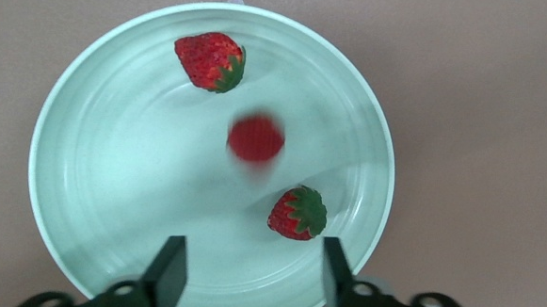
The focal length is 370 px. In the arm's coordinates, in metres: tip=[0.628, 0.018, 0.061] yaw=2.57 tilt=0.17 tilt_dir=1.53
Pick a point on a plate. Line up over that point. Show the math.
Plate: pixel (77, 121)
Where the gripper would land: (251, 193)
Error right in the image ≈ -0.091 m
Error up in the image ≈ 0.052 m
Image right, in the arm's axes = (cos(yaw), sin(yaw)) = (cos(2.57), sin(2.57)) = (-0.841, 0.541)
Image up, in the arm's axes = (-sin(yaw), cos(yaw)) = (-0.541, -0.841)
Move = error right · image right + error up · image up = -0.091 · (-0.841, 0.541) + 0.052 · (-0.541, -0.841) = (0.048, -0.093) m
New position = tip + move = (0.628, 0.018) + (0.048, -0.093) = (0.676, -0.075) m
Length of the move = √(0.048² + (-0.093)²) = 0.105 m
Lined up before the move (within 0.02 m)? 0.105 ≥ 0.02, so no
